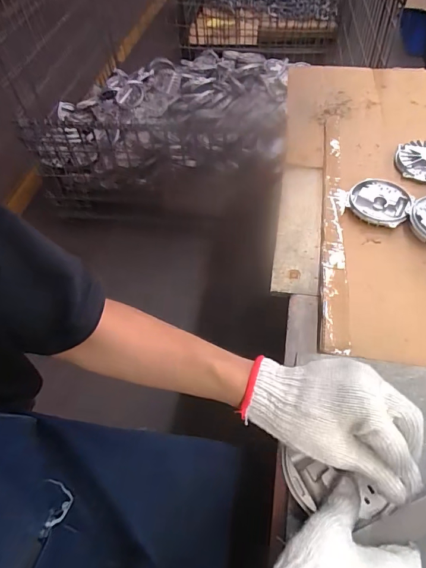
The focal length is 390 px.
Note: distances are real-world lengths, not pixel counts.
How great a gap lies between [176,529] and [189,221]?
1289 mm

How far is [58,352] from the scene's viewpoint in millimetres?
407

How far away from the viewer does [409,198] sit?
0.673 m

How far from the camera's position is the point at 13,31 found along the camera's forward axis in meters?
1.348

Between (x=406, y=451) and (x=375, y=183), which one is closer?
(x=406, y=451)

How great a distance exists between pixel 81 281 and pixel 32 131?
128.1 centimetres

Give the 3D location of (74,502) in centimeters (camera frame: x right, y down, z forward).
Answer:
(-14.7, 23.4, 44.1)

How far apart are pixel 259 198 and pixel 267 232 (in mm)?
152

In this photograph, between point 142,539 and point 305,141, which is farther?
point 305,141

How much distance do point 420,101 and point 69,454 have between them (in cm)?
101.7

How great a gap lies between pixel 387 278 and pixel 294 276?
0.145 meters

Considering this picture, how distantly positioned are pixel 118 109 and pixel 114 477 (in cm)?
146.1

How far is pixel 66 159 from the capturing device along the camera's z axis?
4.959 ft

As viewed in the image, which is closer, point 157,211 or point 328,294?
point 328,294

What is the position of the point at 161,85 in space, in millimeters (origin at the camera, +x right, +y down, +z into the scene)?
(-214, -840, 1644)

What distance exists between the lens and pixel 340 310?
1.844ft

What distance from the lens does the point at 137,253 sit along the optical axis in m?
1.772

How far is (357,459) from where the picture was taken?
316mm

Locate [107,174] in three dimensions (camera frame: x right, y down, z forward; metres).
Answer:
(-0.413, -0.436, 1.568)

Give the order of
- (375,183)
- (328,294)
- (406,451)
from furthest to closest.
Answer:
(375,183)
(328,294)
(406,451)

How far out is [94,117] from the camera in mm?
1649

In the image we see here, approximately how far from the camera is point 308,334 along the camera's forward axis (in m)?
0.558

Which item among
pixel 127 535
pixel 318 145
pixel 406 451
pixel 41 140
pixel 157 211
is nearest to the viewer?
pixel 406 451
